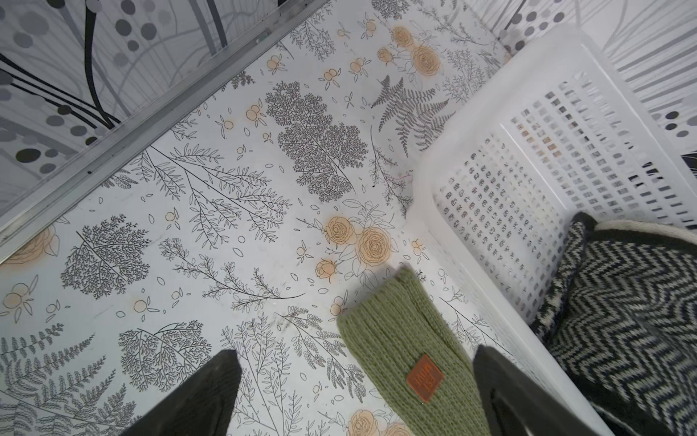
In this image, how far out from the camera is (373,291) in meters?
0.256

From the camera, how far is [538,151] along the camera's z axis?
32.1cm

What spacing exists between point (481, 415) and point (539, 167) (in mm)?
348

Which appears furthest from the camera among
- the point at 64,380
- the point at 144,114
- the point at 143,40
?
the point at 144,114

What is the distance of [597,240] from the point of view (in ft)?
0.971

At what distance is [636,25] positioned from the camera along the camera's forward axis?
11.61 inches

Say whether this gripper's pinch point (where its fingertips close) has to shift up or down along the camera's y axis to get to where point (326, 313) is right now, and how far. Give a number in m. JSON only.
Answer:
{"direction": "down", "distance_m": 0.036}

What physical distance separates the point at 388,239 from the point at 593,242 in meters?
0.256

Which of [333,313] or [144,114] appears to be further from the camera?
[144,114]

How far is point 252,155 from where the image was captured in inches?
9.60

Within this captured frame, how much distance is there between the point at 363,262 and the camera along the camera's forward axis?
25.7cm

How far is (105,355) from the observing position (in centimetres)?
19.3

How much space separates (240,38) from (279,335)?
12.81 inches

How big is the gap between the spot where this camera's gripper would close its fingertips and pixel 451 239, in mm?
107

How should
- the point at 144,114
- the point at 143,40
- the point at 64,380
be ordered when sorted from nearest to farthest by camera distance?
the point at 64,380
the point at 143,40
the point at 144,114

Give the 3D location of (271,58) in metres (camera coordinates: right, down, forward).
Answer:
(-0.087, -0.160, 0.263)

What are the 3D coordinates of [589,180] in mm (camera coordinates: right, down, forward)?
(293, -44, 304)

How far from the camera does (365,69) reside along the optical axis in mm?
291

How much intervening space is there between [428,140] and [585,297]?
0.235 m

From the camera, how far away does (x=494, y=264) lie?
0.294m

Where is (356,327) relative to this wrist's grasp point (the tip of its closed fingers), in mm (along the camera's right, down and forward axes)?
(4, 50, 146)

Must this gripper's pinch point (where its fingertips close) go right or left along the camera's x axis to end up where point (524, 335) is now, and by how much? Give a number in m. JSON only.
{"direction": "right", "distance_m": 0.120}

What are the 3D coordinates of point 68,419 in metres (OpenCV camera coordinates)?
(-0.212, 0.140, 0.182)

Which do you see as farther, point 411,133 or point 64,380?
point 411,133

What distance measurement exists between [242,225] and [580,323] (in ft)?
1.152

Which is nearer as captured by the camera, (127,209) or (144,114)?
(127,209)

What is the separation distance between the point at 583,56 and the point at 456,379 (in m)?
0.335
